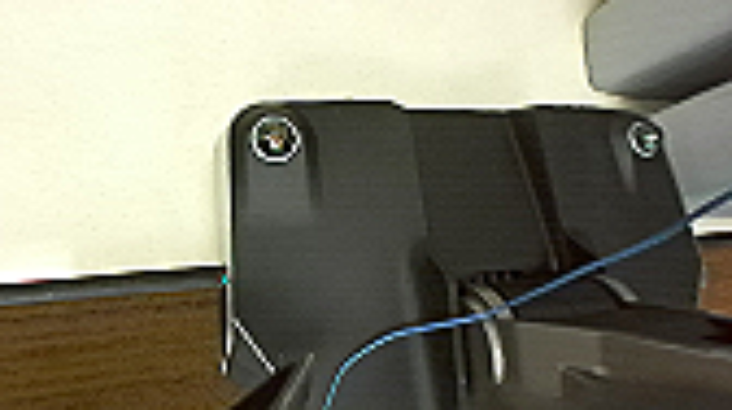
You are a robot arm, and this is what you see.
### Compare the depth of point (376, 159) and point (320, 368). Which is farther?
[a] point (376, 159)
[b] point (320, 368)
[a]

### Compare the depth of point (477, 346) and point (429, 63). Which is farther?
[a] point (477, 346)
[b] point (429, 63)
[b]

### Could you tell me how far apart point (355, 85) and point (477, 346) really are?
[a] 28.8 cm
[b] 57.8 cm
[b]

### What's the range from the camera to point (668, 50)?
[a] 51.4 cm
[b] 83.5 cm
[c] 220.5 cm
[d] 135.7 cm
[b]

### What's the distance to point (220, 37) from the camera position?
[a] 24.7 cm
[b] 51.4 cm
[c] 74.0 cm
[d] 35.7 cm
[c]

